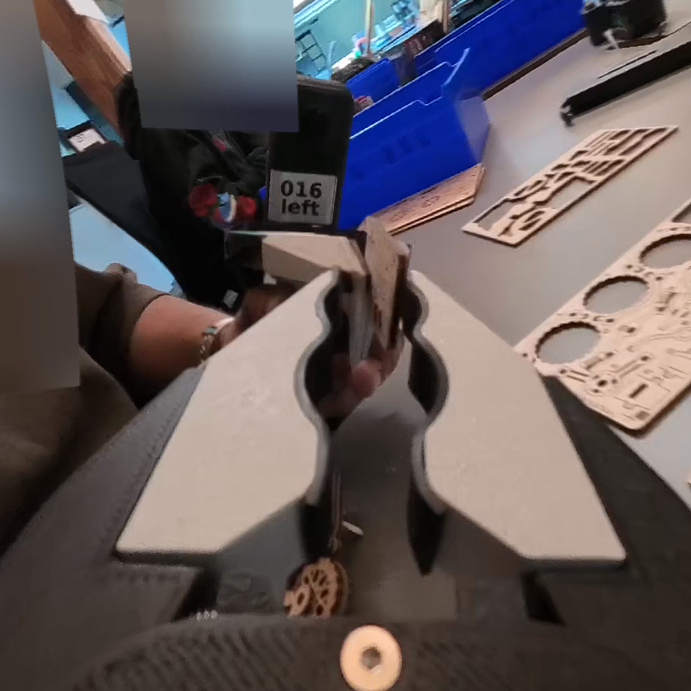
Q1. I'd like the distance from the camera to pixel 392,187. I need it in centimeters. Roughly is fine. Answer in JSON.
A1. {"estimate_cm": 60}

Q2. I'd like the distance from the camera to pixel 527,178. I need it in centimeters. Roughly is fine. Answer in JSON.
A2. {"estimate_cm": 46}

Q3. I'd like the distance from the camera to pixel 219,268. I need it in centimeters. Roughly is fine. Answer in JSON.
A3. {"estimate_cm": 126}

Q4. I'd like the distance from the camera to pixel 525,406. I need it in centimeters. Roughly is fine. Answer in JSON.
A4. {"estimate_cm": 9}

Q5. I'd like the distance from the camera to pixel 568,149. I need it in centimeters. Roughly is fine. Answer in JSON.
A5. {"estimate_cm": 46}

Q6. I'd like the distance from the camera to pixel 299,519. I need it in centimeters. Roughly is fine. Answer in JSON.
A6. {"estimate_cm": 7}

